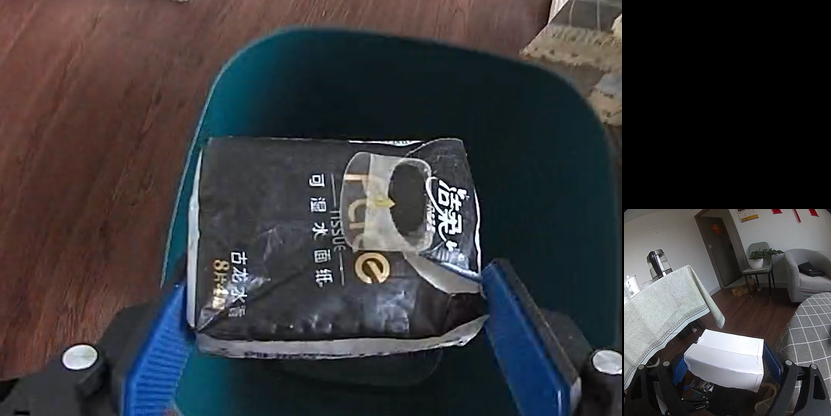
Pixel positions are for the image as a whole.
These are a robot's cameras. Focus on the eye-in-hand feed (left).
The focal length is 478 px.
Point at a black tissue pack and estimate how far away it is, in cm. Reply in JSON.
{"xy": [335, 238], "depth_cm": 11.0}
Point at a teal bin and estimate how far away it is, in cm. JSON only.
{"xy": [571, 123], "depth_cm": 25.9}
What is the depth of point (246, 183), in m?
0.12
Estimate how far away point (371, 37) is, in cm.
25.6
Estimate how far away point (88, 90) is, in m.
0.55
